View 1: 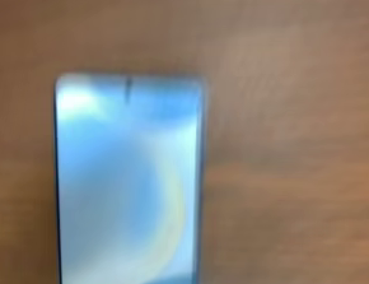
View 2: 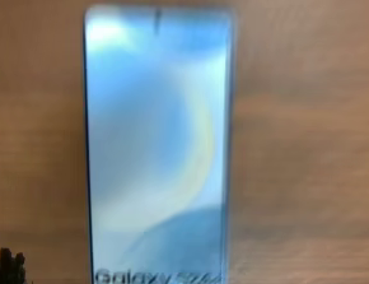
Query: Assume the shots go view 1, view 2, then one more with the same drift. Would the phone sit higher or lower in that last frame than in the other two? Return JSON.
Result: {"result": "higher"}
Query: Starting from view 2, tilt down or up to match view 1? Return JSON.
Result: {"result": "up"}
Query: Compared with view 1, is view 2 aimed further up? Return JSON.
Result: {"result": "no"}
